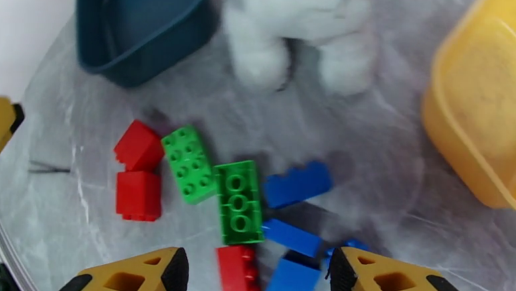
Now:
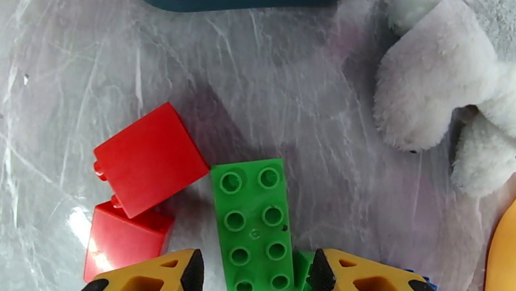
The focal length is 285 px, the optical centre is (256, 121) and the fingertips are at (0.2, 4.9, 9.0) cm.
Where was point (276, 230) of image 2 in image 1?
[193, 154]
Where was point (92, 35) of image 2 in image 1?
[107, 114]
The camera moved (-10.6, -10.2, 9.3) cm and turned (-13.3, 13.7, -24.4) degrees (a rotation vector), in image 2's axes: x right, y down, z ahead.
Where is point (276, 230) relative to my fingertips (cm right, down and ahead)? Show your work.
In image 1: (193, 154)
Lens distortion: small
With the camera's turn undone = (193, 154) rotated by (13.3, -13.7, 24.4) degrees = (122, 42)
Parallax in y = 42 - 230 = -188 px
Pixels from centre = 42 - 121 = -79 px
Depth = (focal length × move down - pixels from centre × move ahead) / parallax = (285 × (-10.2) - (-79) × 9.3) / (-188) = (-2907 - (-734.7)) / (-188) = -2172.3 / (-188) = 11.6 cm
Right of the camera ≈ 0.9 cm
Down from the camera ≈ 4.7 cm
From the fingertips = (right, down, depth) - fingertips = (0.9, 4.7, 11.6) - (0.2, 4.9, 9.0) = (0.7, -0.2, 2.6) cm
Between the fingers? no
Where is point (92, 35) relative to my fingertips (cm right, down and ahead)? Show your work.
In image 1: (107, 114)
Lens distortion: small
With the camera's turn undone = (107, 114) rotated by (13.3, -13.7, 24.4) degrees = (31, -54)
Parallax in y = -54 - 35 = -89 px
Pixels from centre = -54 - 121 = -175 px
Depth = (focal length × move down - pixels from centre × move ahead) / parallax = (285 × (-10.2) - (-175) × 9.3) / (-89) = (-2907 - (-1627.5)) / (-89) = -1279.5 / (-89) = 14.4 cm
Right of the camera ≈ -10.0 cm
Down from the camera ≈ -5.2 cm
From the fingertips = (right, down, depth) - fingertips = (-10.0, -5.2, 14.4) - (0.2, 4.9, 9.0) = (-10.2, -10.1, 5.4) cm
Between the fingers? no
